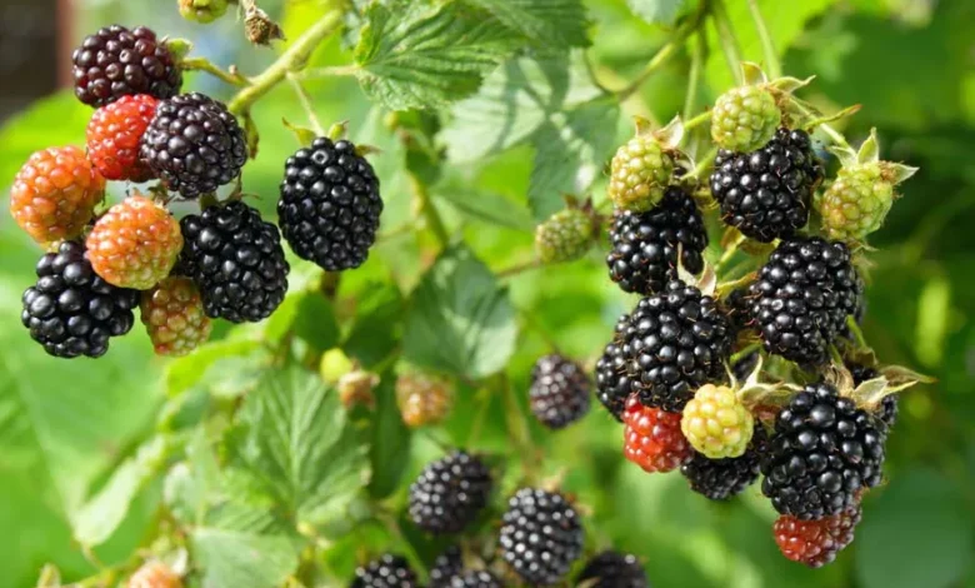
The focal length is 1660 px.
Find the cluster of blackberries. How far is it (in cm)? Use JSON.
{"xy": [146, 228], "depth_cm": 31.4}
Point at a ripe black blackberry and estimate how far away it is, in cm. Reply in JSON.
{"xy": [330, 205], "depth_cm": 32.7}
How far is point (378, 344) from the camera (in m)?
0.413
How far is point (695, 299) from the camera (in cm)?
31.4
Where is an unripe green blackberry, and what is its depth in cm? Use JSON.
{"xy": [718, 422], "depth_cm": 30.2}
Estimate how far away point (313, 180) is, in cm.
32.9
